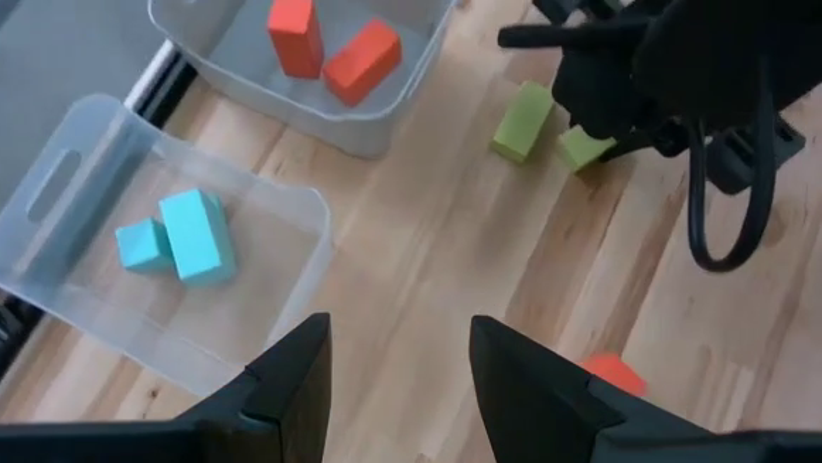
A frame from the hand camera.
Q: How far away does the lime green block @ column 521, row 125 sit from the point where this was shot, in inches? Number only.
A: 13.9
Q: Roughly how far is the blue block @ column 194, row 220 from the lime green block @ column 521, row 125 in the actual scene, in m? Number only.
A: 0.252
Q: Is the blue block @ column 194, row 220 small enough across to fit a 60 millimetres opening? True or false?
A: true
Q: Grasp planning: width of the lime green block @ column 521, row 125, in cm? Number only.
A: 2.8
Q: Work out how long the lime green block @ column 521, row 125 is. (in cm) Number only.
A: 6.6
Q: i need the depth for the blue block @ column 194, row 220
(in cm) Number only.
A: 31.0
